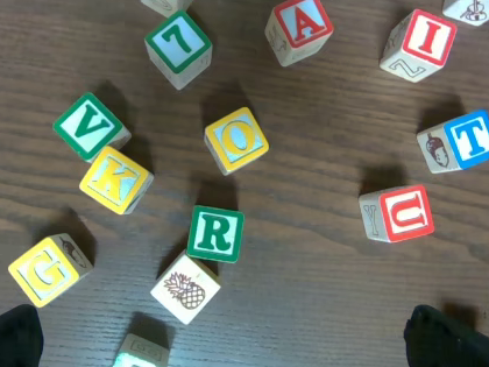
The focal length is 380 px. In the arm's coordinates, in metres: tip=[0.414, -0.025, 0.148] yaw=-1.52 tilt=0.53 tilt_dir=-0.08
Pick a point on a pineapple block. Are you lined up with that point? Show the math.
Pineapple block: pixel (188, 286)
Spot straight below the gripper: (201, 266)
Offset right in the picture ≈ -0.008 m
Offset up in the picture ≈ -0.012 m
Picture right, in the arm's axes = (cos(yaw), sin(yaw)) = (cos(-1.52), sin(-1.52)) = (0.051, -0.999)
Picture up, in the arm's axes = (-sin(yaw), cos(yaw)) = (0.999, 0.051)
Move = offset right * picture right + offset up * picture up = -0.008 * (0.051, -0.999) + (-0.012) * (0.999, 0.051) = (-0.012, 0.007) m
Goal = tip + move = (0.414, -0.025) + (-0.012, 0.007) = (0.402, -0.018) m
Length of the move = sqrt((-0.012)^2 + 0.007^2) = 0.014 m
Lined up (within 0.02 m)? 0.014 < 0.02, so yes
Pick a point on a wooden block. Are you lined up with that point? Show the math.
Wooden block: pixel (48, 269)
Spot straight below the gripper: (201, 266)
Offset right in the picture ≈ -0.087 m
Offset up in the picture ≈ -0.003 m
Picture right, in the arm's axes = (cos(yaw), sin(yaw)) = (cos(-1.52), sin(-1.52)) = (0.051, -0.999)
Picture up, in the arm's axes = (-sin(yaw), cos(yaw)) = (0.999, 0.051)
Move = offset right * picture right + offset up * picture up = -0.087 * (0.051, -0.999) + (-0.003) * (0.999, 0.051) = (-0.007, 0.087) m
Goal = tip + move = (0.414, -0.025) + (-0.007, 0.087) = (0.407, 0.062) m
Length of the move = sqrt((-0.007)^2 + 0.087^2) = 0.087 m
Lined up (within 0.02 m)? 0.087 >= 0.02, so no
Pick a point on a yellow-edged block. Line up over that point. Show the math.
Yellow-edged block: pixel (115, 182)
Spot straight below the gripper: (201, 266)
Offset right in the picture ≈ -0.051 m
Offset up in the picture ≈ 0.048 m
Picture right, in the arm's axes = (cos(yaw), sin(yaw)) = (cos(-1.52), sin(-1.52)) = (0.051, -0.999)
Picture up, in the arm's axes = (-sin(yaw), cos(yaw)) = (0.999, 0.051)
Move = offset right * picture right + offset up * picture up = -0.051 * (0.051, -0.999) + 0.048 * (0.999, 0.051) = (0.045, 0.053) m
Goal = tip + move = (0.414, -0.025) + (0.045, 0.053) = (0.459, 0.028) m
Length of the move = sqrt(0.045^2 + 0.053^2) = 0.070 m
Lined up before the move (within 0.02 m)? 0.070 >= 0.02, so no
